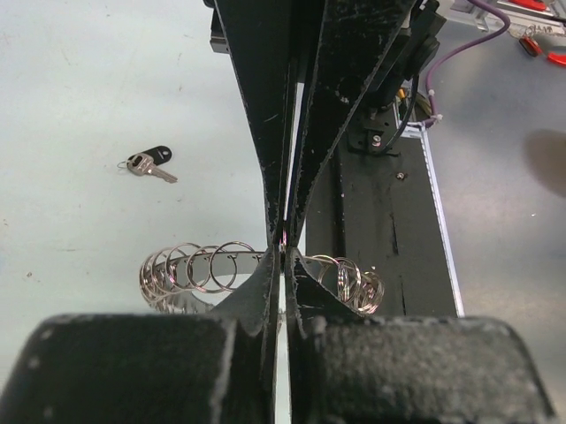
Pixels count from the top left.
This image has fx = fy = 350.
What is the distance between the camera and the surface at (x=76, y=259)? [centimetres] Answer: 31.1 cm.
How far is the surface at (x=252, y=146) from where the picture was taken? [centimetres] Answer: 41.2 cm.
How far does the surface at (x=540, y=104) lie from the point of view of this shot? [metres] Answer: 0.565 m.
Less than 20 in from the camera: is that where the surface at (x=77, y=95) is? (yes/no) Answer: Yes.
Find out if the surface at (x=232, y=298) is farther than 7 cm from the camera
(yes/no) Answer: Yes.
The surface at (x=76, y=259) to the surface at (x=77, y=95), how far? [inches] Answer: 8.1 in.
